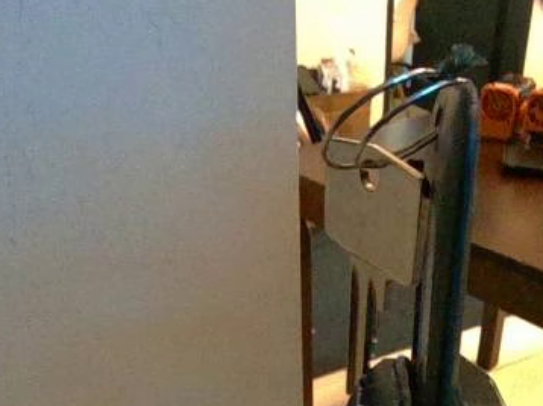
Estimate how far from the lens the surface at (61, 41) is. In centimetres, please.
~57.9 cm.
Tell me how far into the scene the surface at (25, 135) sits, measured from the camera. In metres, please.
~0.592 m.
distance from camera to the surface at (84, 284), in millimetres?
~661 mm.
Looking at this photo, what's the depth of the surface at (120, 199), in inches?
~25.5 in.
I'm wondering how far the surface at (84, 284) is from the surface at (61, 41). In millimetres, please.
~241 mm.
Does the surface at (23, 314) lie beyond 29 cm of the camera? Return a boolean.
True
